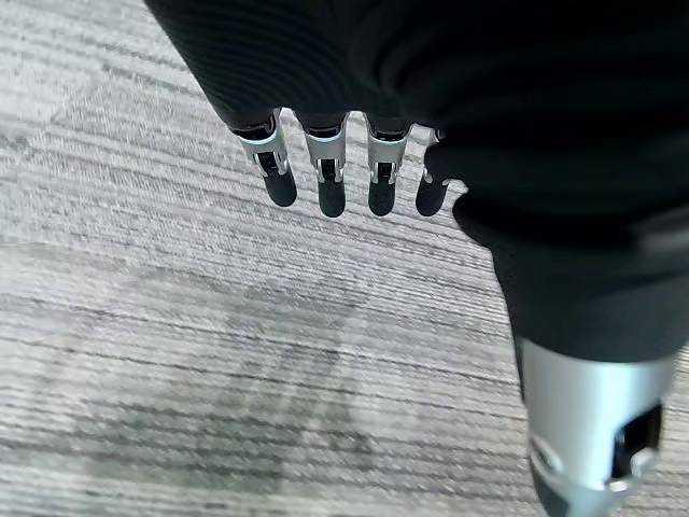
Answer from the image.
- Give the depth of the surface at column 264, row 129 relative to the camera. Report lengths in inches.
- around 4.7 in
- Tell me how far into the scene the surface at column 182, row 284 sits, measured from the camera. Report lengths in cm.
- around 23.3 cm
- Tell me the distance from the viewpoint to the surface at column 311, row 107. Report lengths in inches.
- around 3.4 in
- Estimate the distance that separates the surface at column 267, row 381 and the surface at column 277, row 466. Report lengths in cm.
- around 5.0 cm
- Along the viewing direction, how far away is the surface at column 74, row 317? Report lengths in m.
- around 0.207 m
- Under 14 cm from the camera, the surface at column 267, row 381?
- nope
